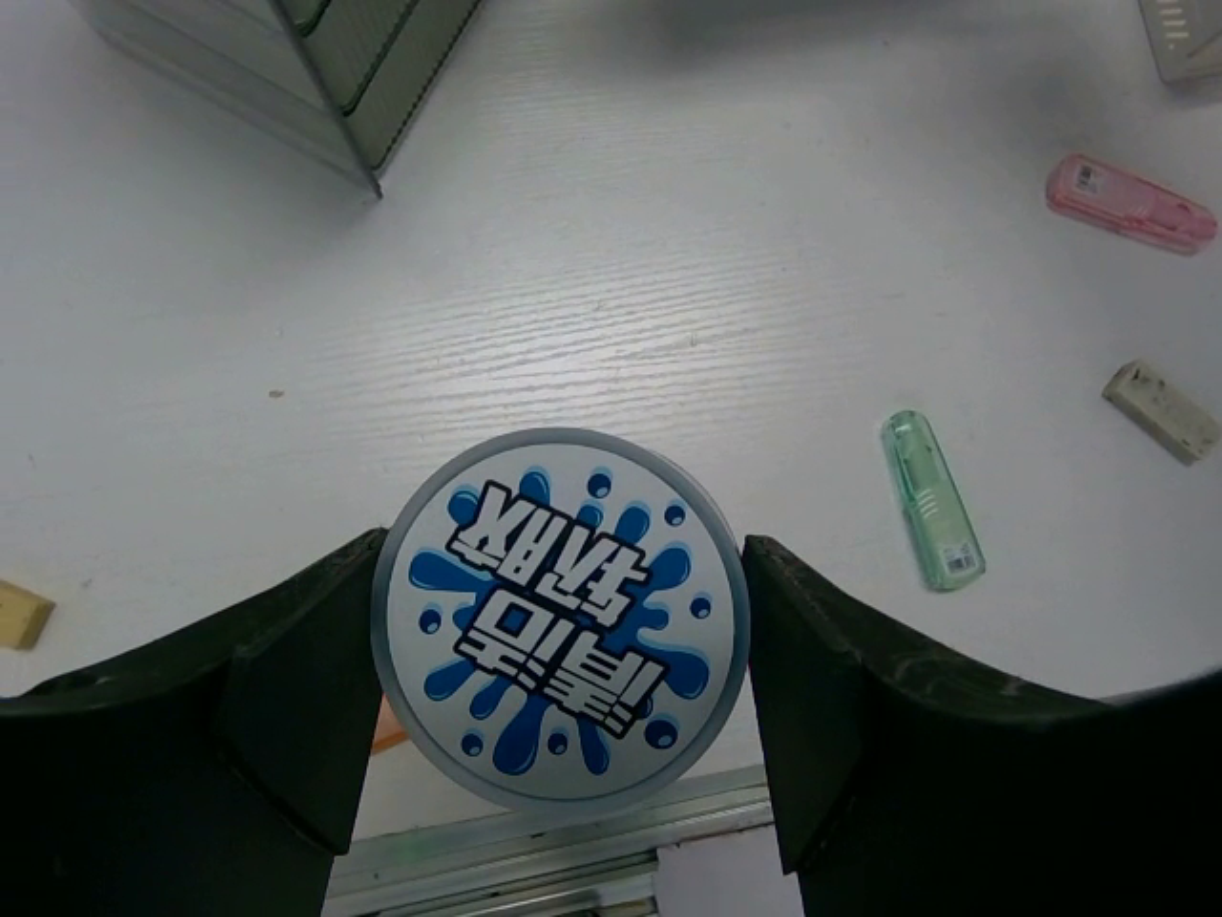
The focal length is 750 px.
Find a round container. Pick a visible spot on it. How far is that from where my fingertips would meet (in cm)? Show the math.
Where the fingertips would meet: pixel (569, 550), depth ~ 14.9 cm
Round container: pixel (604, 640), depth ~ 9.0 cm
Ahead = object depth - fingertip depth = 9.0 - 14.9 = -5.9 cm
Right of the fingertips ~ 0.6 cm
Down from the fingertips ~ 0.4 cm
Straight-line distance = sqrt(ahead**2 + right**2 + down**2) = sqrt((-5.9)**2 + 0.6**2 + 0.4**2) = 5.9 cm
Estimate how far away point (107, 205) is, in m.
0.357
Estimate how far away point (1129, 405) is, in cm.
36.5
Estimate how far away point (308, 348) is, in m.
0.355
